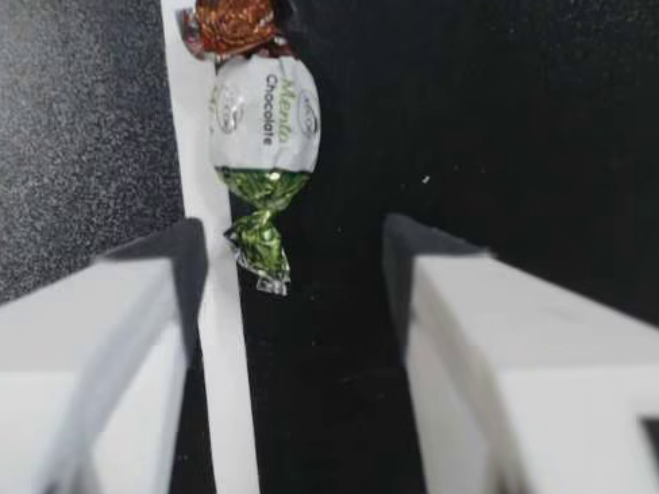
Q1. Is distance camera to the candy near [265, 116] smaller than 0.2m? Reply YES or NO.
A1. YES

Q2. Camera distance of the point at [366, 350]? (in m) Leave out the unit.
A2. 0.169

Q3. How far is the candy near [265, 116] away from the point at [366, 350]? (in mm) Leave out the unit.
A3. 52

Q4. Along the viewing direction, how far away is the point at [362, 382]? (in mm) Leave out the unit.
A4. 170

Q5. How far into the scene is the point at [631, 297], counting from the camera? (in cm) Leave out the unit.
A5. 16.9

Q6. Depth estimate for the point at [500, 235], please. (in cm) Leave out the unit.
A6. 16.6

